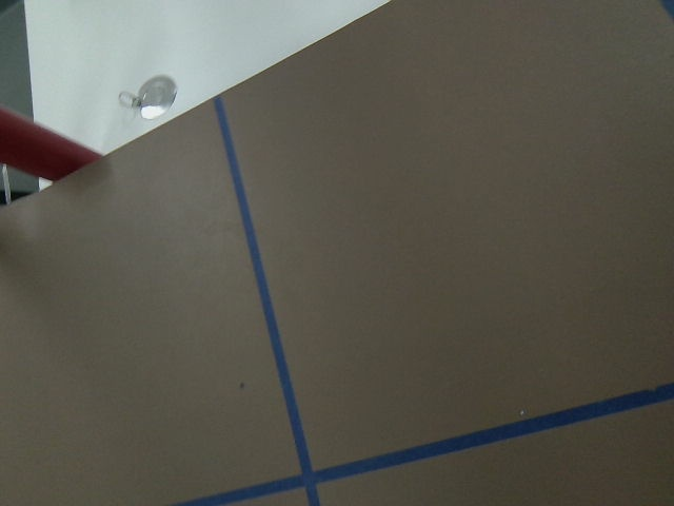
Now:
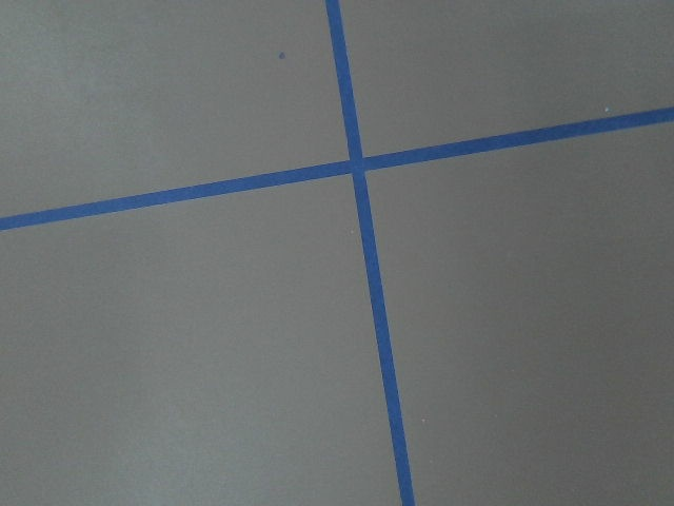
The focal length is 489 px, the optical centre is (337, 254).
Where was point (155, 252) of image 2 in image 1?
out of view
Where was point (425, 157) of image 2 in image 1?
[364, 469]
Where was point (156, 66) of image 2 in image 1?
[155, 401]
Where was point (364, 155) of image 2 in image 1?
[314, 469]
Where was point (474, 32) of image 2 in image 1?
[388, 351]
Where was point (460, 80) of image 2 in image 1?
[383, 395]
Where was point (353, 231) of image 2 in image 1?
out of view
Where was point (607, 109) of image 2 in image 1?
[520, 412]
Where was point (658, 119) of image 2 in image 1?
[574, 419]
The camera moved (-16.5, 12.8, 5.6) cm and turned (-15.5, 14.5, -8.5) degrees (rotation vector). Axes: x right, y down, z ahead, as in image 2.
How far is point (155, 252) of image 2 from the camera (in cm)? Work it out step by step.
Same point in image 1: out of view, so can't triangulate
Depth by eye ~ 38.6 cm
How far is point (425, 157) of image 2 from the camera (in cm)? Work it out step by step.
Same point in image 1: (364, 469)
Lens distortion: small
With the camera's turn undone = (364, 469) rotated by (15.5, -14.5, 8.5) degrees = (220, 320)
Parallax in x = 220 - 425 = -205 px
Pixels from centre = 220 - 337 = -117 px
Depth = (focal length * move right - pixels from centre * move ahead) / parallax = (489 * (-16.5) - (-117) * 5.6) / (-205) = (-8068.5 - (-655.2)) / (-205) = -7413.3 / (-205) = 36.2 cm
